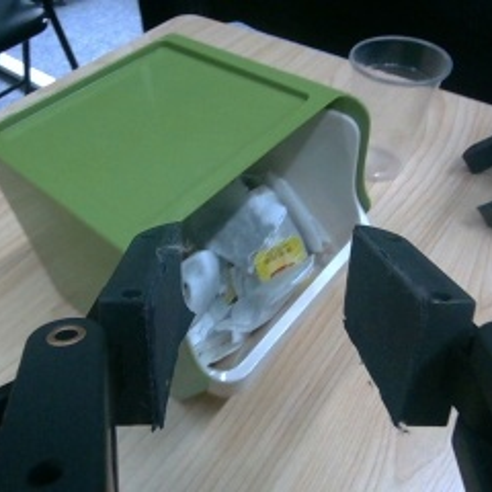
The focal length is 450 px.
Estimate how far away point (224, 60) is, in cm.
24.9
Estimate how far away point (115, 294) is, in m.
0.08
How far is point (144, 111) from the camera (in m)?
0.23
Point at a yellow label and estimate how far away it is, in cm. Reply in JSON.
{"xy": [275, 259], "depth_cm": 23.8}
